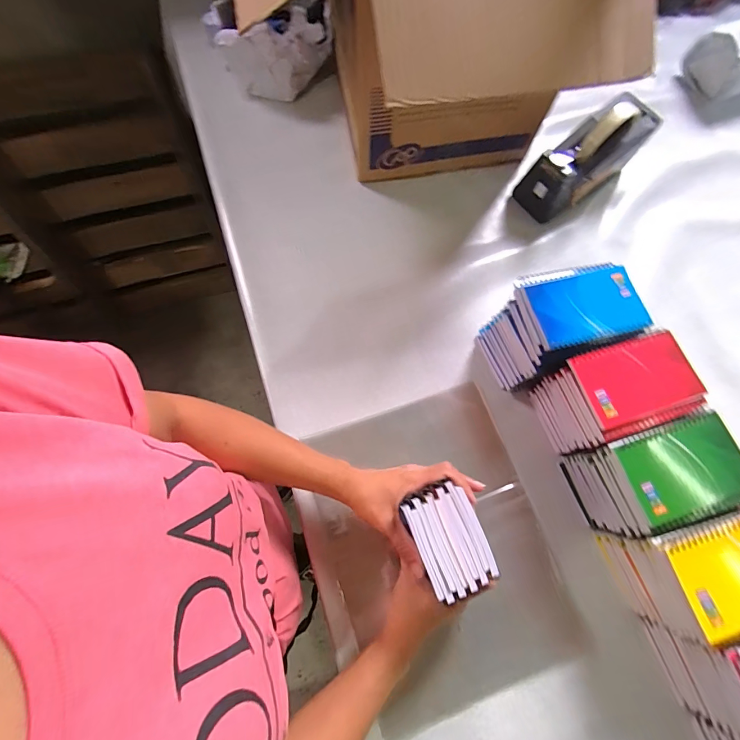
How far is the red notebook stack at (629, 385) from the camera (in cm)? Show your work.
Opposite edges: (539, 418), (691, 365)
True size ≈ 20.1 cm
Size in pixels = √((691 - 539)² + (418 - 365)²) = 161 px
Focal length ≈ 380 px
Distance from the camera = focal length × true size / size in pixels = 380 × 20.1 / 161 = 47.4 cm
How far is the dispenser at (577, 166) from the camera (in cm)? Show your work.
Opposite edges: (522, 209), (649, 107)
True size ≈ 24.5 cm
Size in pixels = √((649 - 522)² + (209 - 107)²) = 163 px
Distance from the camera = focal length × true size / size in pixels = 380 × 24.5 / 163 = 57.1 cm
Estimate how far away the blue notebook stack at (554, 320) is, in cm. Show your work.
Opposite edges: (483, 352), (632, 283)
True size ≈ 21.2 cm
Size in pixels = √((632 - 483)² + (352 - 283)²) = 164 px
Distance from the camera = focal length × true size / size in pixels = 380 × 21.2 / 164 = 49.1 cm
